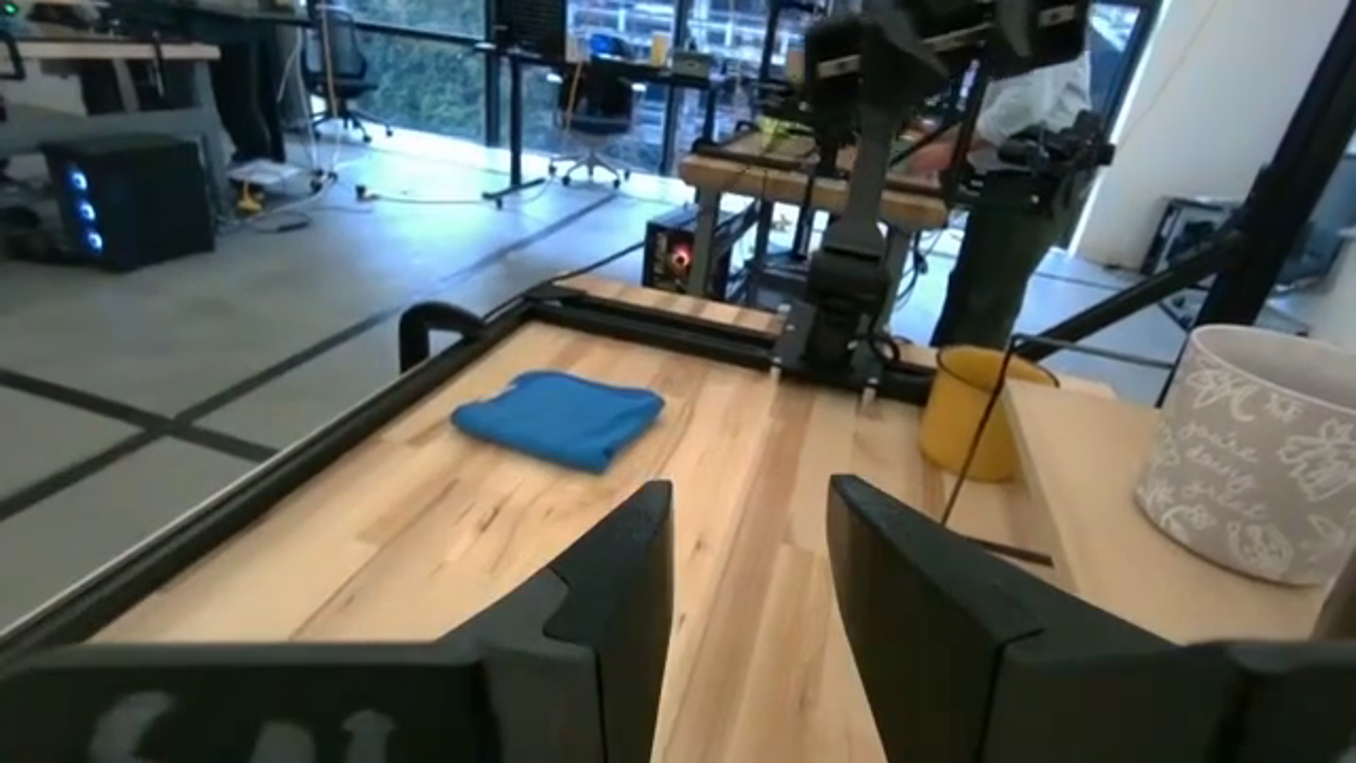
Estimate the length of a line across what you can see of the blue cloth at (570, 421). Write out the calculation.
Physical size ≈ 15.0 cm
Edges: (478, 403), (638, 435)
Size in pixels = sqrt((638 - 478)^2 + (435 - 403)^2) = 163 px
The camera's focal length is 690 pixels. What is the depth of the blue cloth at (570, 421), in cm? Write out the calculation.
Distance from the camera = focal length * physical size / size in pixels = 690 * 15.0 / 163 = 63.5 cm
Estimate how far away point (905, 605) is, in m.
0.076
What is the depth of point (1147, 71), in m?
4.024
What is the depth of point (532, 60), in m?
4.027
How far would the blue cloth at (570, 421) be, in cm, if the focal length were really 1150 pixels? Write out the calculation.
Distance from the camera = focal length * physical size / size in pixels = 1150 * 15.0 / 163 = 105.8 cm
